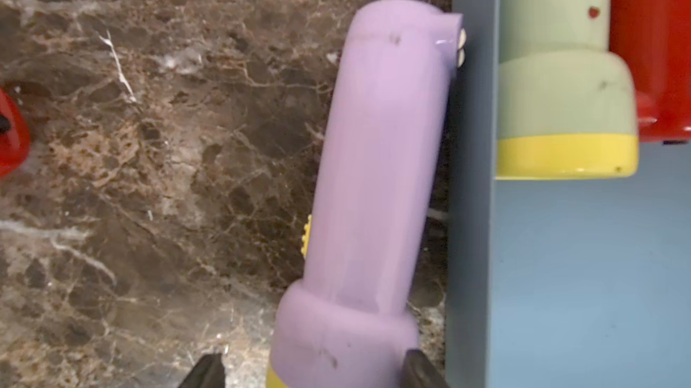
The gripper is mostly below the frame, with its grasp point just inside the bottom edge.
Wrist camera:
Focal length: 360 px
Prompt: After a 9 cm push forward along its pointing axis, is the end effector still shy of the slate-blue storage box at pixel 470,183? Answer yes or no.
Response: No.

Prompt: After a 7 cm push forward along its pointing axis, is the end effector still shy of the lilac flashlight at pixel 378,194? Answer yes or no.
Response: No.

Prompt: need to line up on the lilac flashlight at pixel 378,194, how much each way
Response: Right 1.9 cm and up 3.6 cm.

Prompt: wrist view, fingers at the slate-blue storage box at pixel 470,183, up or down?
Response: Up.

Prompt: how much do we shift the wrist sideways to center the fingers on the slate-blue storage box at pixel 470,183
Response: Right 4.9 cm.

